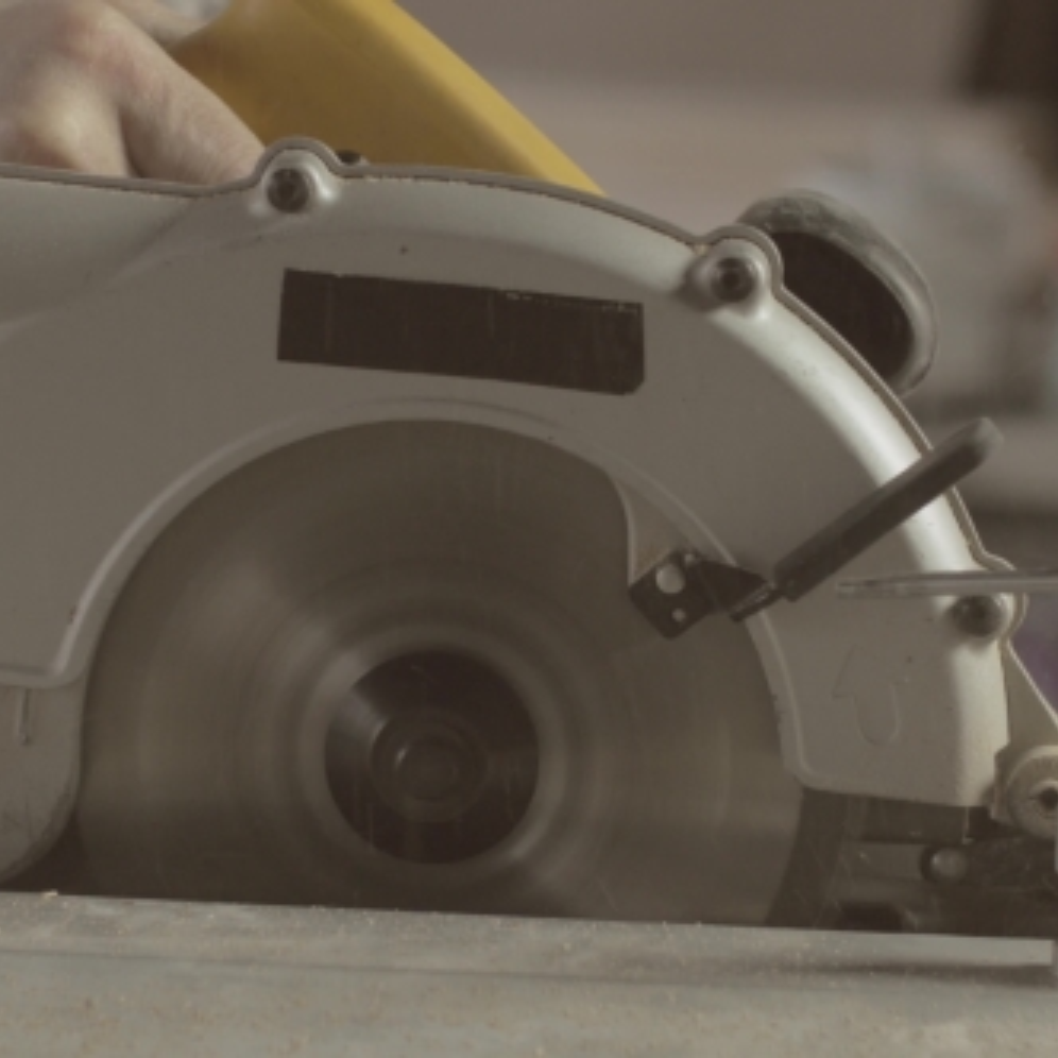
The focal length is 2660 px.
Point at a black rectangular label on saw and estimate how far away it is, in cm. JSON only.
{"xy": [463, 333], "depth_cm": 52.9}
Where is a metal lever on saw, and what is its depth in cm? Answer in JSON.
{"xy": [817, 556], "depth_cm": 52.4}
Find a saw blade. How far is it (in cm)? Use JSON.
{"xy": [422, 699], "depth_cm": 54.7}
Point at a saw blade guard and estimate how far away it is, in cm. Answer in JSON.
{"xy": [211, 384], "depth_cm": 53.1}
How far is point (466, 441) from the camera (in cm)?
54.4
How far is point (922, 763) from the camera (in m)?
0.54
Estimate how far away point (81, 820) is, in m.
0.56
